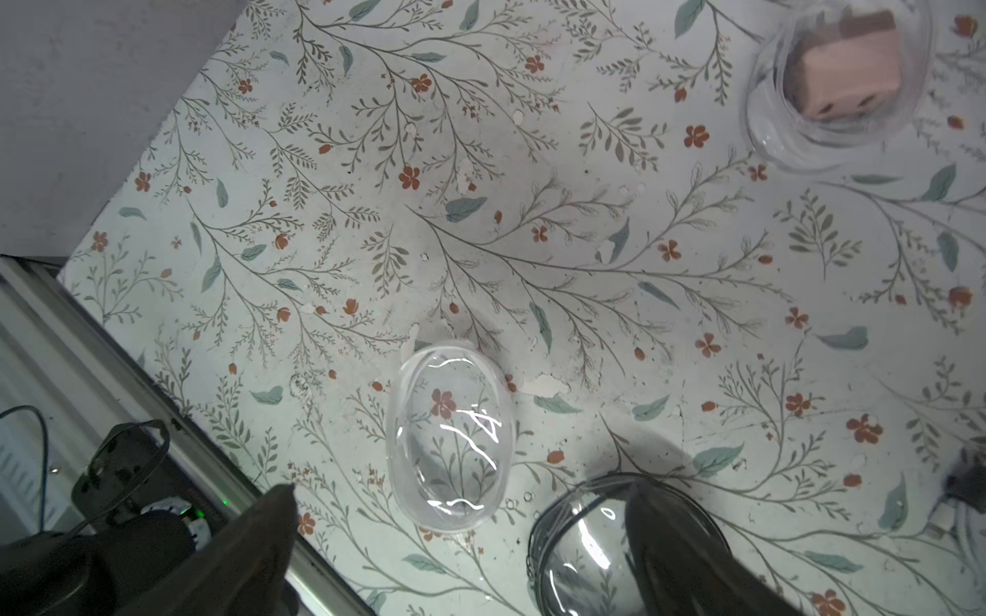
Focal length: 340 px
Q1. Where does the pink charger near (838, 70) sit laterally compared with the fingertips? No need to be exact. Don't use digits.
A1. nine inches to the right

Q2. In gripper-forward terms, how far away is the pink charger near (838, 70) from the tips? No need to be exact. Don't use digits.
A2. seven inches

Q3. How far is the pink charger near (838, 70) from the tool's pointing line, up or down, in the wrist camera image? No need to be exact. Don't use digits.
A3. four inches up

